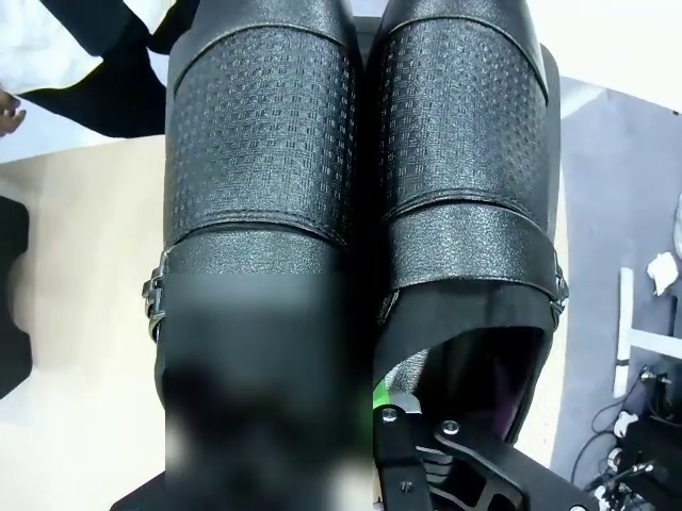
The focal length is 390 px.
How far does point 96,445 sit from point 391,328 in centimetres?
33.5

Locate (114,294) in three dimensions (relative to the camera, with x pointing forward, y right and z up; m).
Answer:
(0.281, -0.188, -0.026)

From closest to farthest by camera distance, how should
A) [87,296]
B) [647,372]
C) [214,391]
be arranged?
[214,391]
[87,296]
[647,372]

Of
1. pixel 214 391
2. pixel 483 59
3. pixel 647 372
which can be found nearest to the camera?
pixel 214 391

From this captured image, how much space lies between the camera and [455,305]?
0.312ft

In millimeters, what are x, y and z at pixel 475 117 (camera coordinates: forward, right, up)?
(107, 40, 44)

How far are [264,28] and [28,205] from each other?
1.073ft

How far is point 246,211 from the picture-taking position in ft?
0.333

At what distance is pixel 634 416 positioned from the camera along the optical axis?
109.5 cm

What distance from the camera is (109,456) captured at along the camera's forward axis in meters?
0.278

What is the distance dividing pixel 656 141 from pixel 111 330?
6.019 feet

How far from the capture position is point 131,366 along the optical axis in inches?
11.00

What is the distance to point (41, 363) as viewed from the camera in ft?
0.914

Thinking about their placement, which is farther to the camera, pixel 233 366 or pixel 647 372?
pixel 647 372

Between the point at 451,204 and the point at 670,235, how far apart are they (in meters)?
1.684

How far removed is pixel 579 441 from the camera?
114.8cm

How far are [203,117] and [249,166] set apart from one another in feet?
0.082

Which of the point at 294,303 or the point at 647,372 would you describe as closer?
the point at 294,303

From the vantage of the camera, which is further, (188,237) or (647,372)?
(647,372)

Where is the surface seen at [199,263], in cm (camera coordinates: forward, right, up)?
(9.8, -3.8, 0.0)

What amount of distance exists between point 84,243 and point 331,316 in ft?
0.944

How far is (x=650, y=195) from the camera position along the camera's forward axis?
116.0 centimetres

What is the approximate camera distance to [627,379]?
1146mm
